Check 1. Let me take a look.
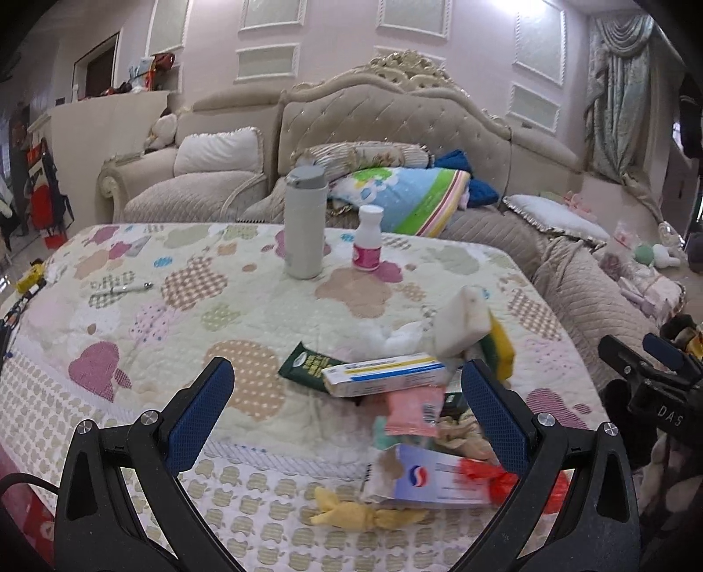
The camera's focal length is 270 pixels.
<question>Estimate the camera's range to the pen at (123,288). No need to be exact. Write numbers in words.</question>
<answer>thirty-six centimetres</answer>
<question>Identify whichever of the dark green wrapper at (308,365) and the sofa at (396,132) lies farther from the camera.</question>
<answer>the sofa</answer>
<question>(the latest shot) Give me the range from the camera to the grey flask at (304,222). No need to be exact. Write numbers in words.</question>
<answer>thirty-eight centimetres</answer>
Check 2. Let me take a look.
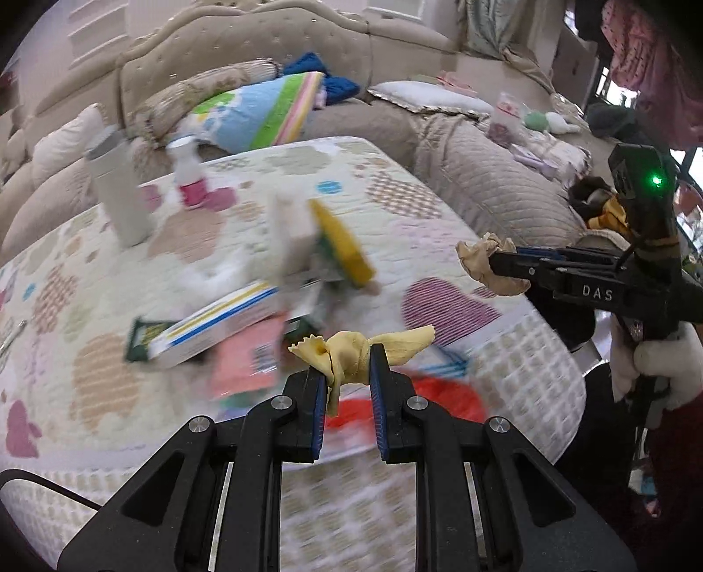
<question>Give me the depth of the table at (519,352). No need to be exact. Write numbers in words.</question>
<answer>twenty-six centimetres</answer>
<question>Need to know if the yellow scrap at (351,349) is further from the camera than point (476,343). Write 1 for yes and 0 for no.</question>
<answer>0</answer>
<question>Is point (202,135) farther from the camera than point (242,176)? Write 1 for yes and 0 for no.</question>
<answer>1</answer>
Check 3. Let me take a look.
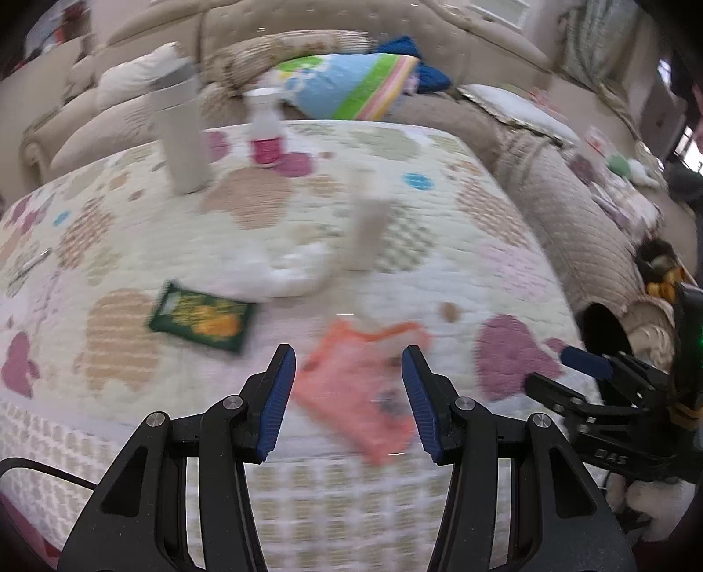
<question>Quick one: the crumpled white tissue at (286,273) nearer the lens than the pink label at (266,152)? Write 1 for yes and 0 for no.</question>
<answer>1</answer>
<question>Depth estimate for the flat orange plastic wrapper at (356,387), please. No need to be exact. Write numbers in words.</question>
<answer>eighteen centimetres</answer>
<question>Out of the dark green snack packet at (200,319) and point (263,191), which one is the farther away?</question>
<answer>point (263,191)</answer>
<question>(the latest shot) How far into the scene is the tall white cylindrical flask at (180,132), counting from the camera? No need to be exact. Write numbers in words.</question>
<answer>twenty-three centimetres</answer>
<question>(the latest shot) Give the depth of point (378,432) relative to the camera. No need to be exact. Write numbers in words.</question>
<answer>seventeen centimetres</answer>
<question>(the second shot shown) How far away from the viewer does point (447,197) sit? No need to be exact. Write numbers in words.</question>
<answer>one hundred nine centimetres</answer>
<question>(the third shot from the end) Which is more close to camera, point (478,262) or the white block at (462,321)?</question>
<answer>the white block at (462,321)</answer>
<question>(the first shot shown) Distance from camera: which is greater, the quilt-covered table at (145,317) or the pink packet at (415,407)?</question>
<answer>the quilt-covered table</answer>
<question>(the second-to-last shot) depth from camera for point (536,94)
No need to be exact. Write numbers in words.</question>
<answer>one hundred centimetres</answer>
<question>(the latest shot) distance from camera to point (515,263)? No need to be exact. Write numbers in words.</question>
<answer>twenty-nine centimetres</answer>
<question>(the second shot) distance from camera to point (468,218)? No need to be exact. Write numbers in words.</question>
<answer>one hundred centimetres</answer>
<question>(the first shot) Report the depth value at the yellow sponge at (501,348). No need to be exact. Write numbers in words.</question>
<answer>twenty-six centimetres</answer>
